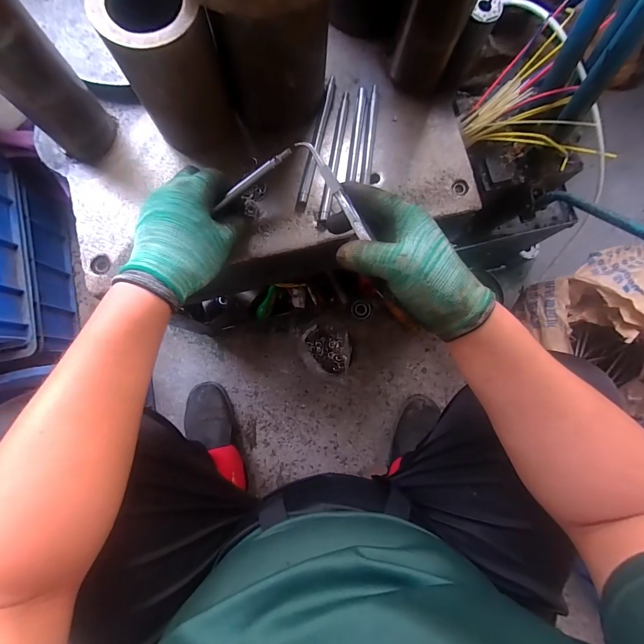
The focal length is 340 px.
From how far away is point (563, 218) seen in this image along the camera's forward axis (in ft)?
2.00

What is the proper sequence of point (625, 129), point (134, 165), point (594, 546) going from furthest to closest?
point (625, 129)
point (134, 165)
point (594, 546)

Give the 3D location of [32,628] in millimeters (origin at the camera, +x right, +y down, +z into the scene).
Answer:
(-194, 205, 224)

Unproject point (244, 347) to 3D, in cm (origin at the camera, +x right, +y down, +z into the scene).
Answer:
(-18.6, 6.0, 80.0)

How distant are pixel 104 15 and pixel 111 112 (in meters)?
0.14

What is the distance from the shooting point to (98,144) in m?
0.37

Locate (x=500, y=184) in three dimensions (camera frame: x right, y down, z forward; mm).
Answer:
(268, -208, 508)

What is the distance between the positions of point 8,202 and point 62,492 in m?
0.69

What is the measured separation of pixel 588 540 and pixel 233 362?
26.58 inches

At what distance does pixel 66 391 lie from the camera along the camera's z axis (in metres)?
0.26

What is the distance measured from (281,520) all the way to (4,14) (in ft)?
1.65

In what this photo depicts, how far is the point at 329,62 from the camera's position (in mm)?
412

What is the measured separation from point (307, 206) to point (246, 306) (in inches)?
15.67

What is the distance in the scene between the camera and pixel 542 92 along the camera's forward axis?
44.7 cm

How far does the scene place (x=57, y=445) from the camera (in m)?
0.25

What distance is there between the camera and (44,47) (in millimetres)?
283

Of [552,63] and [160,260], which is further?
[552,63]

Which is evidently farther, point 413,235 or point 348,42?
point 348,42

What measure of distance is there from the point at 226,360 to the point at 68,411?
21.35 inches

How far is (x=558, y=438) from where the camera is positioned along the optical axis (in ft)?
0.94

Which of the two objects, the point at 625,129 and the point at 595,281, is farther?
the point at 625,129

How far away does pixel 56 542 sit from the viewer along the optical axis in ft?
0.82

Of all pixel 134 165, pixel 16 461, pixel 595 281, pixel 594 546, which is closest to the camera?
pixel 16 461
